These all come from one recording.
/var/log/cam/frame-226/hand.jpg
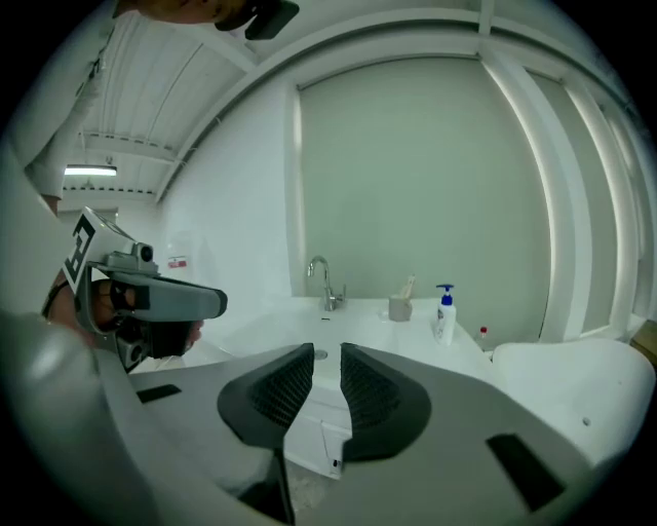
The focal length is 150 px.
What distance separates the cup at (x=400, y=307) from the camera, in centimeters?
57.4 cm
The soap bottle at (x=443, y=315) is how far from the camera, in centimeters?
37.6 cm
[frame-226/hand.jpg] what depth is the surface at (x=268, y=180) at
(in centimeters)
89.9 cm
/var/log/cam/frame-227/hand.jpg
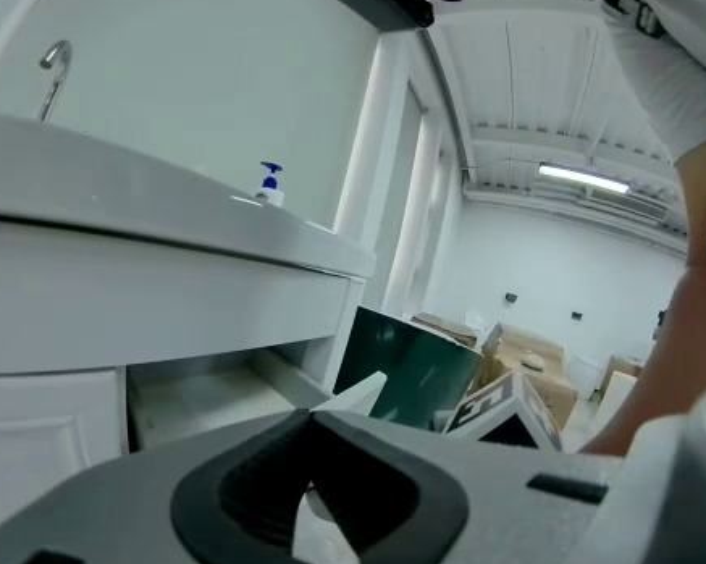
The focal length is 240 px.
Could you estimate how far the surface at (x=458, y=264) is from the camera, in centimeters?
409.8 cm
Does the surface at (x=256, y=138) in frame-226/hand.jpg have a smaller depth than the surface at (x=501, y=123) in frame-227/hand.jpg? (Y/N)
Y
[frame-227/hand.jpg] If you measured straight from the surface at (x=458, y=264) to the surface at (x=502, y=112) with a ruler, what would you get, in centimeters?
237.6 cm
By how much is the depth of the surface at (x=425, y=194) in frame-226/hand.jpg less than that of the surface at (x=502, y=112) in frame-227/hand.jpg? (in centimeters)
171.2 cm
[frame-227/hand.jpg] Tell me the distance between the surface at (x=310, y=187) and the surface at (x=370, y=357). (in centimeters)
91.3 cm
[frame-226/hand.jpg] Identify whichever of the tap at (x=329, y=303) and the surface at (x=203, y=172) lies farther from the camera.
the surface at (x=203, y=172)
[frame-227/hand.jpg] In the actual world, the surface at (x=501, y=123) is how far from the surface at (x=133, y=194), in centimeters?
377.6 cm
